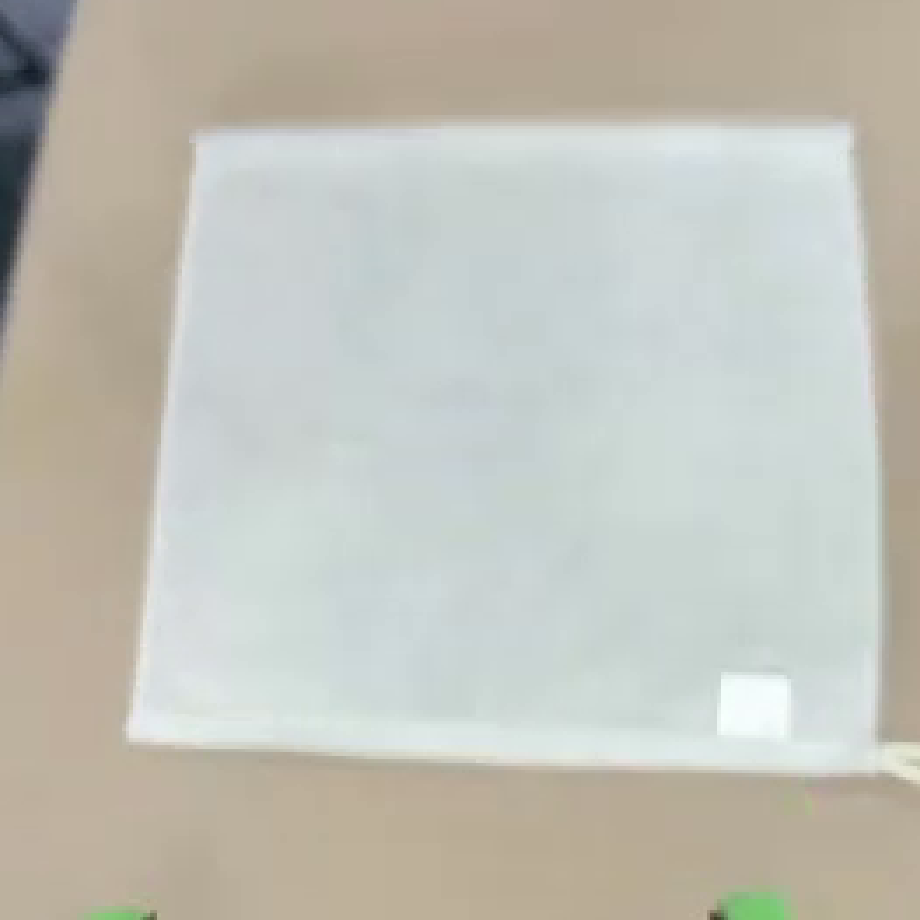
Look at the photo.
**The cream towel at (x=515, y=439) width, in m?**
Maybe 0.353 m.

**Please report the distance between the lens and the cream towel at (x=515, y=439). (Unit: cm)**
About 60.9 cm from the camera.

